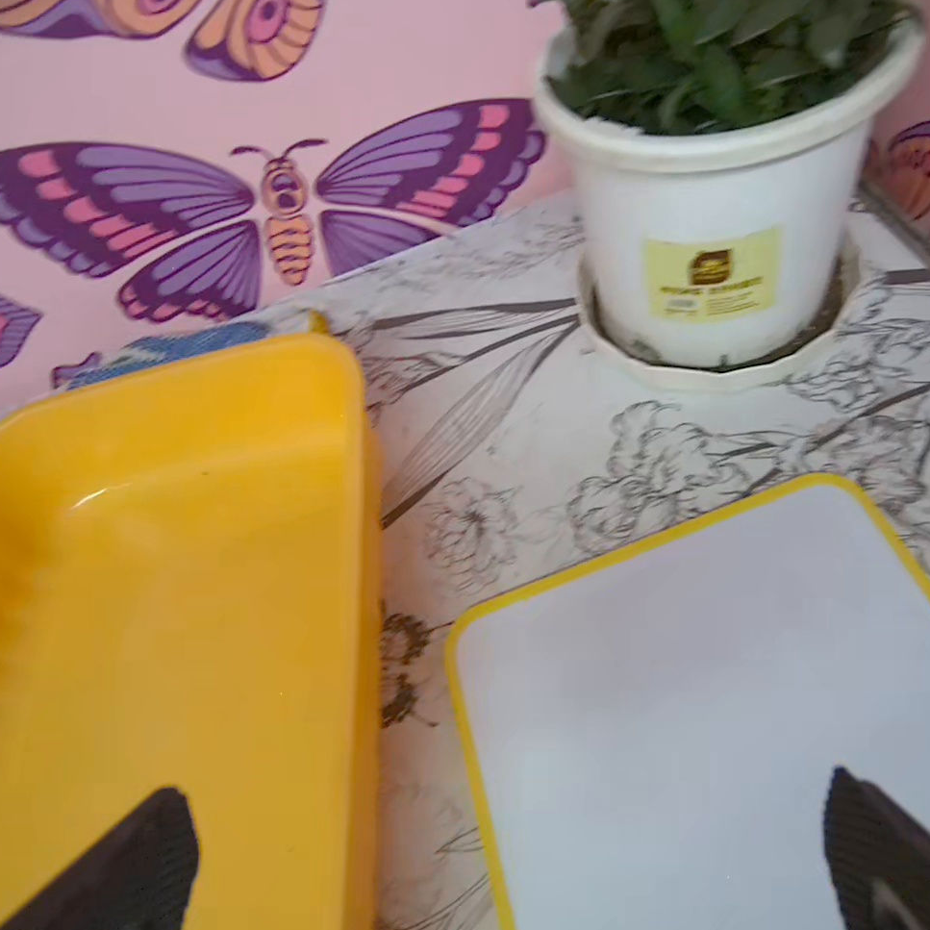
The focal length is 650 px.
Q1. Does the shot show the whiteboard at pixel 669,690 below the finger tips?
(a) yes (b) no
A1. (b) no

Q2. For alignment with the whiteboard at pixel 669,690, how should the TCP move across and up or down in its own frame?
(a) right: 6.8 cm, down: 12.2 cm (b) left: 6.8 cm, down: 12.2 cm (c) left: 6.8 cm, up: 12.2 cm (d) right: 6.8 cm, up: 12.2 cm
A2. (a) right: 6.8 cm, down: 12.2 cm

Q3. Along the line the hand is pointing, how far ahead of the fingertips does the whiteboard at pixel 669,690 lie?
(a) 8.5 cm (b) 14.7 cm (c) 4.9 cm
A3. (b) 14.7 cm

